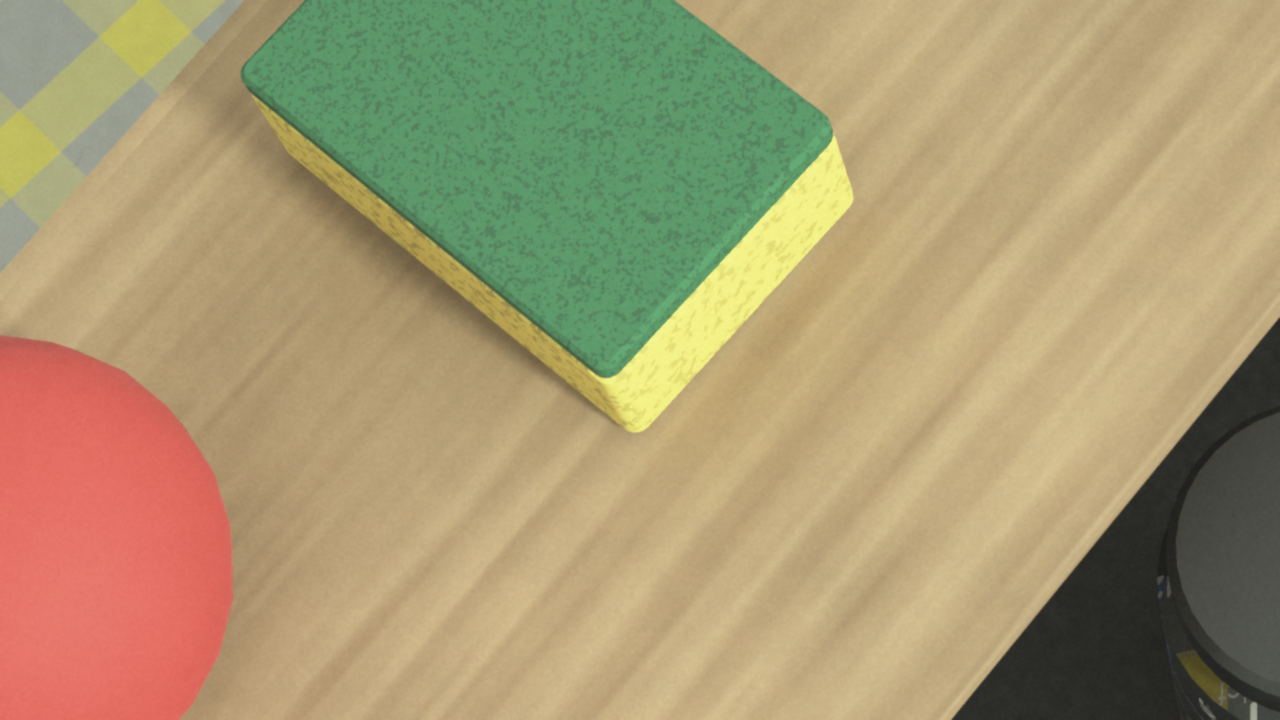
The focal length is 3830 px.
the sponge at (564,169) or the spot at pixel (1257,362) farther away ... spot at pixel (1257,362)
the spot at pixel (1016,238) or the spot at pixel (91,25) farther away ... spot at pixel (91,25)
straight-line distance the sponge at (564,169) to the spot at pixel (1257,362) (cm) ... 22.3
